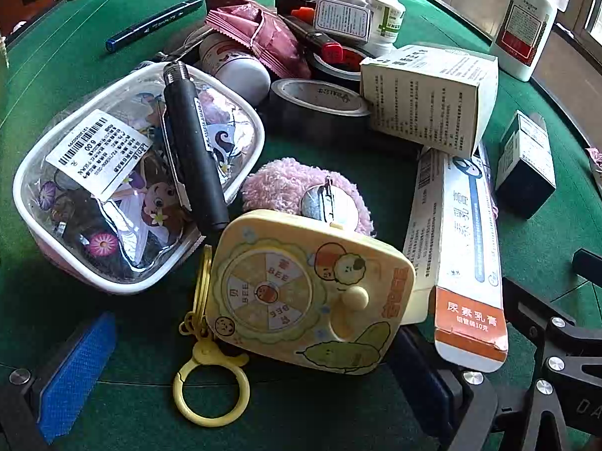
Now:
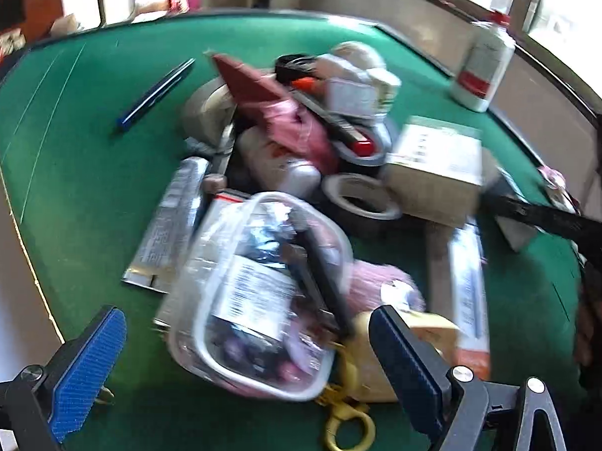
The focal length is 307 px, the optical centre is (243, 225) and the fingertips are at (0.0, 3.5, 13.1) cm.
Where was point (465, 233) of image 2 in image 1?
[471, 164]
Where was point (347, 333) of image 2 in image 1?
[213, 226]
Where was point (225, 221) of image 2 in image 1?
[112, 87]
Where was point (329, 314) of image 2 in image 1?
[182, 186]
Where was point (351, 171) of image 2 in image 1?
[319, 79]
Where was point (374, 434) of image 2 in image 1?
[247, 403]
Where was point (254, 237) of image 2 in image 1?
[132, 100]
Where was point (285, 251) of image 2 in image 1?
[154, 110]
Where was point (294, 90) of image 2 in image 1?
[291, 18]
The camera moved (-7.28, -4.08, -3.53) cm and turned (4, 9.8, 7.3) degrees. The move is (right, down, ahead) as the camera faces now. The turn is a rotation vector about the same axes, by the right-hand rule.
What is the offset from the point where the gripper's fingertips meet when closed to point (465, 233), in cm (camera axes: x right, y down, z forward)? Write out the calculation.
In image 1: (471, 164)
Lens distortion: too large to triangulate
Depth by eye: about 18.0 cm
Right of the camera: about 16.1 cm
Down from the camera: about 0.6 cm
Offset = (right, down, depth) - fingertips = (16.1, 0.6, 18.0) - (0.0, 3.5, 13.1) = (16.1, -2.9, 4.9) cm
Would closing now pinch that exact spot? no
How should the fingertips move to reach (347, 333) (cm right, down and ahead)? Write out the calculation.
In image 1: (213, 226)
Lens distortion: large, but it mostly cancels out here
Corrected for the turn = (213, 226) rotated by (-4, -9.8, -7.3) degrees = (160, 255)
Parallax in x = 160 - 347 = -187 px
Pixels from centre = 160 - 243 = -83 px
Depth = (focal length * move right - pixels from centre * move ahead) / parallax = (307 * (-7.28) - (-83) * (-3.53)) / (-187) = (-2234.96 - 292.99) / (-187) = -2527.95 / (-187) = 13.5 cm
Right of the camera: about 5.0 cm
Down from the camera: about 5.2 cm
Offset = (right, down, depth) - fingertips = (5.0, 5.2, 13.5) - (0.0, 3.5, 13.1) = (5.0, 1.7, 0.4) cm
Would closing now pinch that exact spot? no
